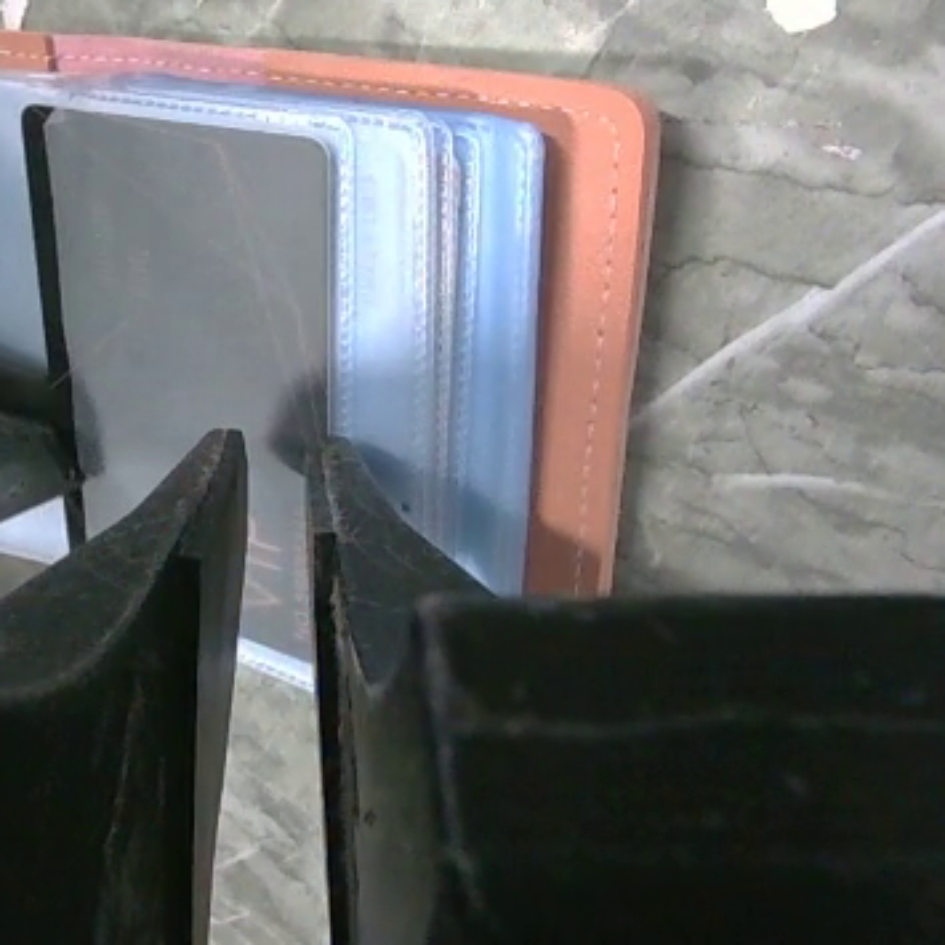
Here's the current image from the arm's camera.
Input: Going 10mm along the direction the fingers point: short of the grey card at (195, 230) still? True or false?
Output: True.
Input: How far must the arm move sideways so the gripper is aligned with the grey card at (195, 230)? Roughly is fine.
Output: Roughly 15mm left for the grey card at (195, 230).
